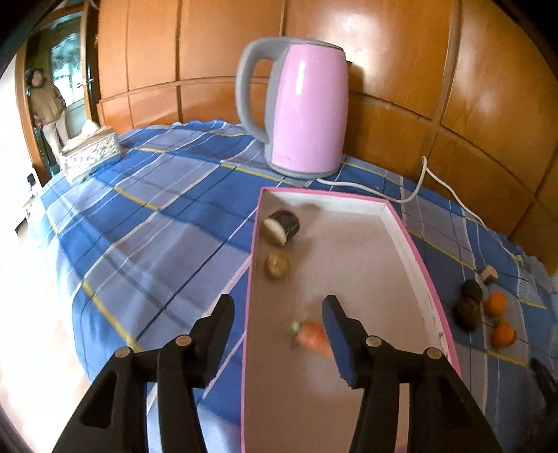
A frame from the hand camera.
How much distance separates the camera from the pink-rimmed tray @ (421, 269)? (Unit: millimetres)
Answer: The pink-rimmed tray @ (421, 269) sits about 205 mm away.
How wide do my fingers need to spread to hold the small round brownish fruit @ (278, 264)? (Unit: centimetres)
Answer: Somewhere near 2.5 cm.
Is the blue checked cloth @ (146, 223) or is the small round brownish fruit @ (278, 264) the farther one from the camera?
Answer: It's the blue checked cloth.
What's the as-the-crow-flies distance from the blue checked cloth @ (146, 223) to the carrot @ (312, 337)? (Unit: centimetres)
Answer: Roughly 26.4 cm.
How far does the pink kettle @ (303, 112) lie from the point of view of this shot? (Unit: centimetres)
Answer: Maybe 28.4 cm.
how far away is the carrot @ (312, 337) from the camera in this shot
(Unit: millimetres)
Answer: It's about 158 mm away.
